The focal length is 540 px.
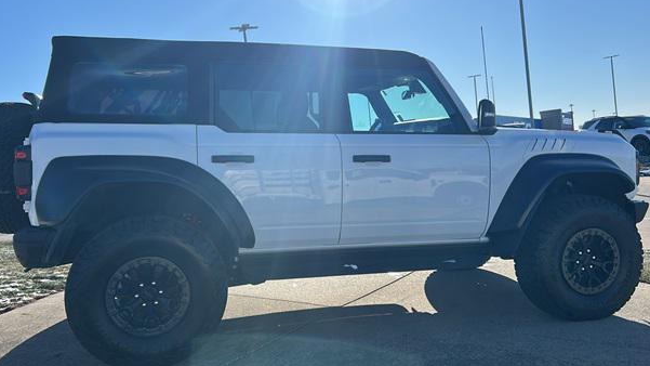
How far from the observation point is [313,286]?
5.40 metres

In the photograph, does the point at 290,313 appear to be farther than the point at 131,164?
Yes

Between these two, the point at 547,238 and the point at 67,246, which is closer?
the point at 67,246

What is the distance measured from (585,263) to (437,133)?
1.51m

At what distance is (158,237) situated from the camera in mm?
3277

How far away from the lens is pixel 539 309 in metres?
4.31

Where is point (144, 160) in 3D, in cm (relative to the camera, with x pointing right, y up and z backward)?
(-111, 14, -334)

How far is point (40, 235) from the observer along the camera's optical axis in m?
3.20

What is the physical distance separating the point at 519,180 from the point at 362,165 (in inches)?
48.8

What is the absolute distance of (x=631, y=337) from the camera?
365 centimetres

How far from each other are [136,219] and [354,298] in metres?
2.26

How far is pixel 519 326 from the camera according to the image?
3.95 m

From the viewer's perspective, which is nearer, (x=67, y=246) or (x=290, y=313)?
(x=67, y=246)

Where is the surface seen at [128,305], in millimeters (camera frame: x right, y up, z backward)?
(-1183, -738, -3262)

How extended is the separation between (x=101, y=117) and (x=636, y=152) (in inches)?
161

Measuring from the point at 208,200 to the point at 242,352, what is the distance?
1011 millimetres

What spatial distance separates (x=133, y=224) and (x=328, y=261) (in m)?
1.30

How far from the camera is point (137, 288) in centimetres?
327

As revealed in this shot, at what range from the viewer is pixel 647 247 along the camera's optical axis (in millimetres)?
6497

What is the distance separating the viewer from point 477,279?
5.42 meters

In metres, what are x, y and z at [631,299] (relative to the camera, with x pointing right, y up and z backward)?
(2.54, -0.96, -4.52)
